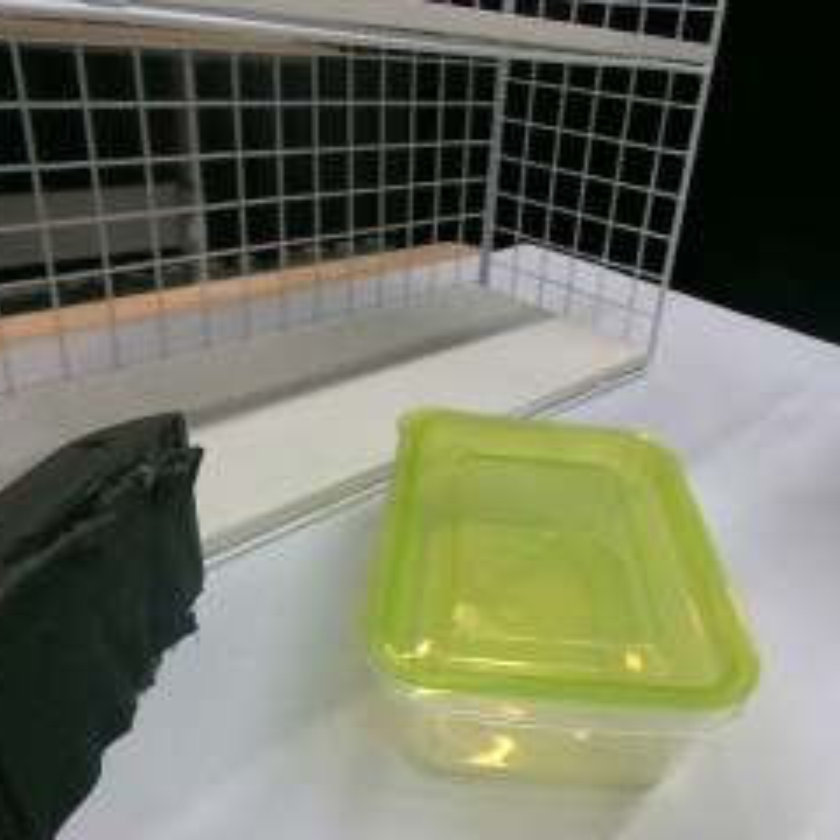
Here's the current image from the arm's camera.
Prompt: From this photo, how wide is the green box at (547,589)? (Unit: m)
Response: Approx. 0.112 meters

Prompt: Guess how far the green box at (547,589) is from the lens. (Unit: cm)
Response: Approx. 29.7 centimeters

